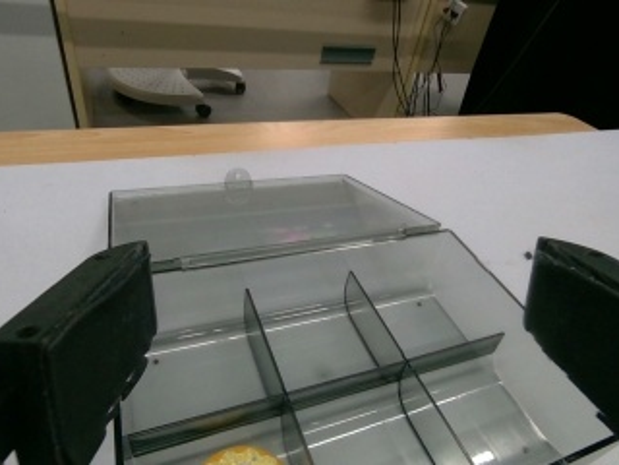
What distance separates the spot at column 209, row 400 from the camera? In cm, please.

approx. 19 centimetres

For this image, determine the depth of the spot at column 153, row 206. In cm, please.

approx. 29 centimetres

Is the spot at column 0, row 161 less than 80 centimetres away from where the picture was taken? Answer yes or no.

yes

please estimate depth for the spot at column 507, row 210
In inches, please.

approx. 14 inches

